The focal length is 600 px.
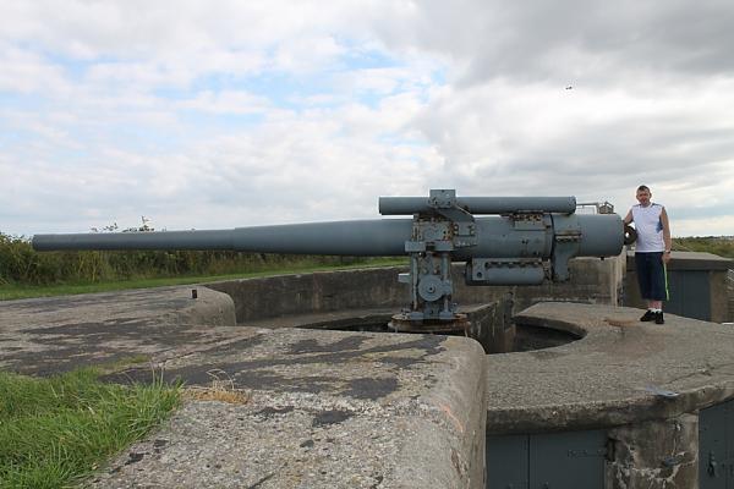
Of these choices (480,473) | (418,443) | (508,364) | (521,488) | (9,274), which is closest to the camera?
(418,443)

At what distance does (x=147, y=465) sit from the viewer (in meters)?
1.43

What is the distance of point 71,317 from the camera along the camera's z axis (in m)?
4.38

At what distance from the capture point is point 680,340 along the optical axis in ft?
15.1

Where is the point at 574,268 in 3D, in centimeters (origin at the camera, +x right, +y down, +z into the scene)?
(291, 34, 846)

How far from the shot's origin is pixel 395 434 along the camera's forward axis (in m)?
1.54

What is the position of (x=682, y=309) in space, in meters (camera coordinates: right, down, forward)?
(5.41, 1.12, 10.34)

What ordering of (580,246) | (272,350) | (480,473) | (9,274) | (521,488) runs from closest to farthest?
(480,473), (272,350), (521,488), (580,246), (9,274)

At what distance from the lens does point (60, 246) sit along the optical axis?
5.57 meters

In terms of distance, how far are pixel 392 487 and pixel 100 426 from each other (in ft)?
2.66

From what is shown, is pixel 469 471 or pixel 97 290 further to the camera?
pixel 97 290

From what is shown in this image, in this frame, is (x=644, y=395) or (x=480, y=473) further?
(x=644, y=395)

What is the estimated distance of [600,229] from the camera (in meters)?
4.84

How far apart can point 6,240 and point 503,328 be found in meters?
7.80

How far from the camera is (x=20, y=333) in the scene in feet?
12.0

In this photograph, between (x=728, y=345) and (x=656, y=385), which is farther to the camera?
(x=728, y=345)

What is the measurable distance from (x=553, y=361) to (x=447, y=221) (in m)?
1.26

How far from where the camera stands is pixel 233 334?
10.1 ft

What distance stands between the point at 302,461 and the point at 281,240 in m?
3.58

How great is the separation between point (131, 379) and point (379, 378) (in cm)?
92

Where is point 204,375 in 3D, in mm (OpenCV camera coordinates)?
(-587, 477, 2182)

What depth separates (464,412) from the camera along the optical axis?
181 centimetres

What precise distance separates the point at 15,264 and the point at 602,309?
8235mm
